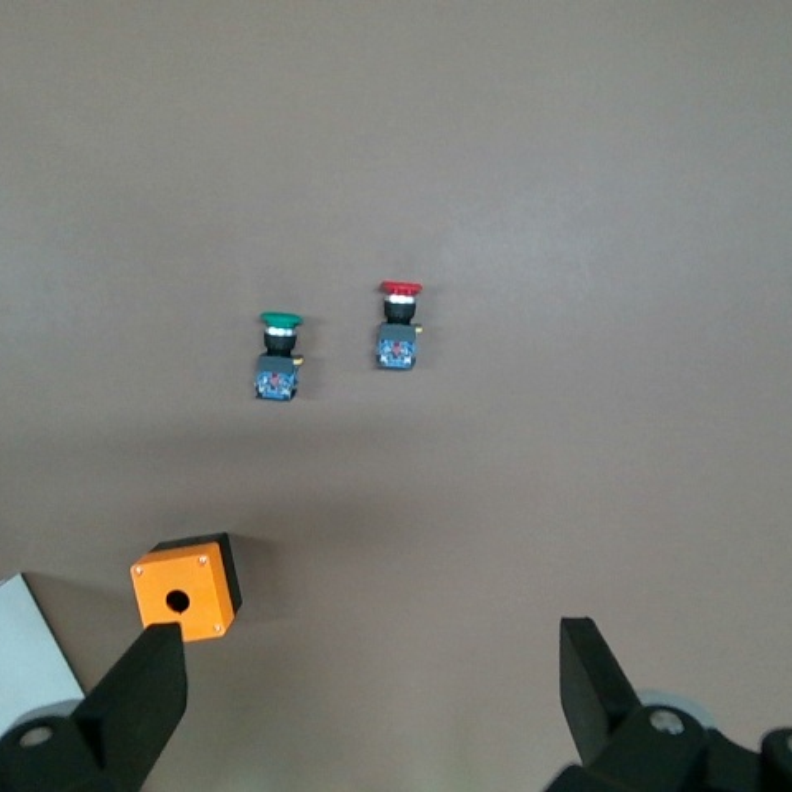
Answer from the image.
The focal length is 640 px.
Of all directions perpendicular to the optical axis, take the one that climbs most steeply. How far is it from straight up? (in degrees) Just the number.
83
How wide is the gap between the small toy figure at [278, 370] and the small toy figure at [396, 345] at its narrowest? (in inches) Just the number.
3
